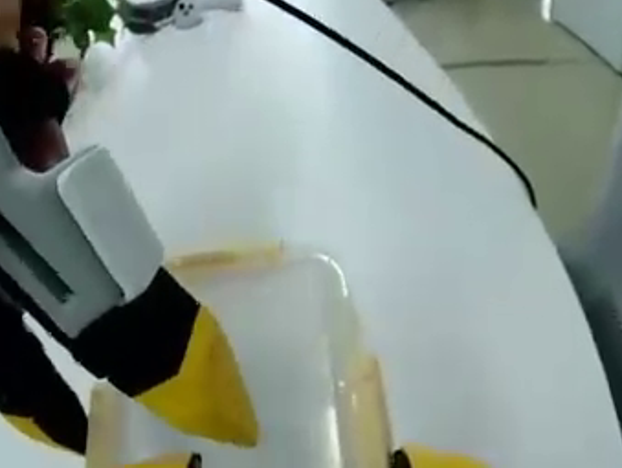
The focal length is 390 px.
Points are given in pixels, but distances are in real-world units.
The Euclidean distance from the spot at pixel 443,78 to the spot at pixel 586,188 measures 1.334 metres.
Between the spot at pixel 303,131 and the spot at pixel 586,188, the one that lies farther from the camera is the spot at pixel 586,188.
In terms of distance to the camera, between the spot at pixel 48,166 and the spot at pixel 136,175 the larger belongs to the spot at pixel 136,175.
Along the camera's viewing axis, the spot at pixel 182,94 is 0.439 metres out.
Looking through the camera, the spot at pixel 466,195 is about 0.264 metres away.
The spot at pixel 443,78 is at a depth of 0.365 metres.
